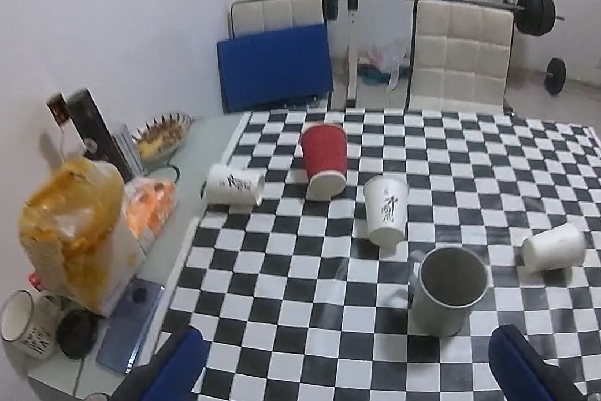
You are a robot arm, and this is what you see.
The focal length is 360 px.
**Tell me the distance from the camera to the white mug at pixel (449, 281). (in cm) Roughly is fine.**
45 centimeters

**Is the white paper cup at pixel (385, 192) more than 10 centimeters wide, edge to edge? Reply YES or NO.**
NO

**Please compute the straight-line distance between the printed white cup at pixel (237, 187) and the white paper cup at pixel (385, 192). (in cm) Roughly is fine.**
25 centimeters

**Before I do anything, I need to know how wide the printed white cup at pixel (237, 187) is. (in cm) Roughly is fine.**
6 centimeters

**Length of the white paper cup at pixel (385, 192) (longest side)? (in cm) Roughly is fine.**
11 centimeters

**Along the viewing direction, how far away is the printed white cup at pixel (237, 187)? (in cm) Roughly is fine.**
59 centimeters

